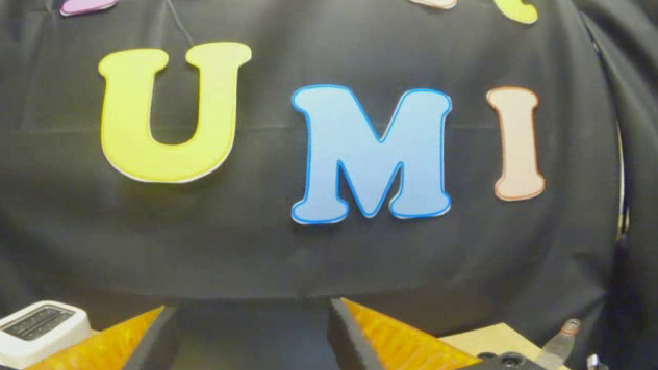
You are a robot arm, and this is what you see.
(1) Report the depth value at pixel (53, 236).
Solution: approx. 56.8 cm
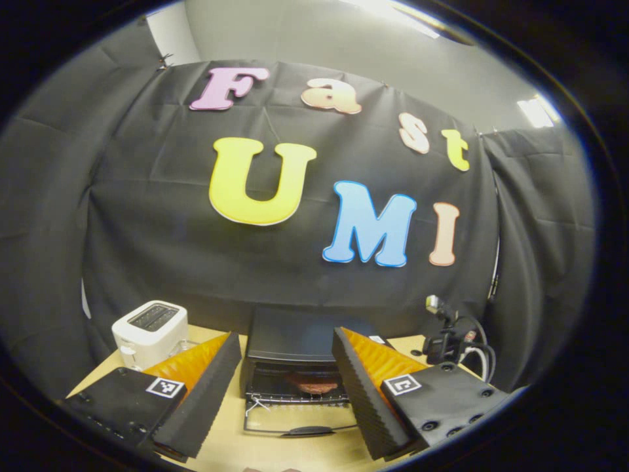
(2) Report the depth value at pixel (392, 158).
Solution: approx. 77.1 cm
